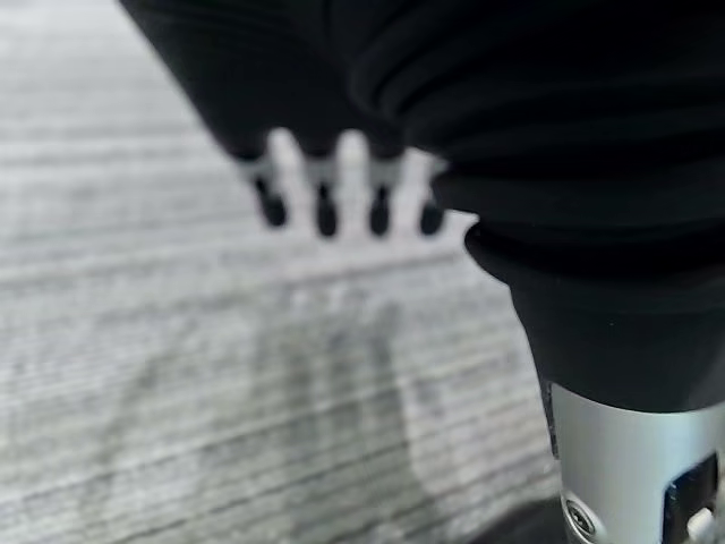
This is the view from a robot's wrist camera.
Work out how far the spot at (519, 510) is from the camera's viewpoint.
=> Approx. 19.3 cm
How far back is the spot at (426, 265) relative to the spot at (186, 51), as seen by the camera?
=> Approx. 18.8 cm
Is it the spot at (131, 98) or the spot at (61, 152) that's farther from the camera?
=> The spot at (131, 98)
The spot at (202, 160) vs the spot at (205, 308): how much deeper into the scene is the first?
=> Approx. 6.3 cm
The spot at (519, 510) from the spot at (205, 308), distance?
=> Approx. 21.3 cm
